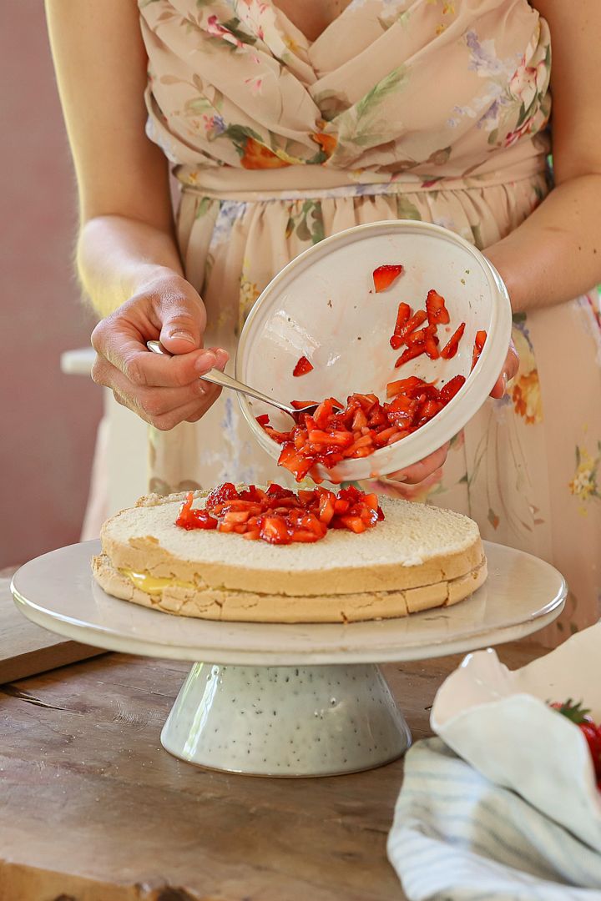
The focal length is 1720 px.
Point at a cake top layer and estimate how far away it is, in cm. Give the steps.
Location: (326, 554)
Opposite edges: (102, 538), (477, 541)
Size in the image = √((477 − 102)² + (541 − 538)²) = 375 px
Physical size ≈ 21.2 cm
Depth = focal length × physical size ÷ size in the image = 1720 × 21.2 ÷ 375 = 97.2 cm
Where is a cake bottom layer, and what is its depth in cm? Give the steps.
Location: (286, 606)
Opposite edges: (98, 581), (478, 586)
Size in the image = √((478 − 98)² + (586 − 581)²) = 380 px
Physical size ≈ 20.4 cm
Depth = focal length × physical size ÷ size in the image = 1720 × 20.4 ÷ 380 = 92.3 cm
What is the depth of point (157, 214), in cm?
133.9
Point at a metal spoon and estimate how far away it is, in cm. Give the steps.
Location: (238, 385)
Opposite edges: (146, 344), (310, 415)
Size in the image = √((310 − 146)² + (415 − 344)²) = 179 px
Physical size ≈ 10.8 cm
Depth = focal length × physical size ÷ size in the image = 1720 × 10.8 ÷ 179 = 103.8 cm
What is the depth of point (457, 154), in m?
1.21
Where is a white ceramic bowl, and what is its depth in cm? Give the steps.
Location: (365, 328)
Opposite edges: (238, 376), (502, 288)
Size in the image = √((502 − 238)² + (376 − 288)²) = 278 px
Physical size ≈ 18.0 cm
Depth = focal length × physical size ÷ size in the image = 1720 × 18.0 ÷ 278 = 111.4 cm
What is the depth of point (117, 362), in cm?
105.2
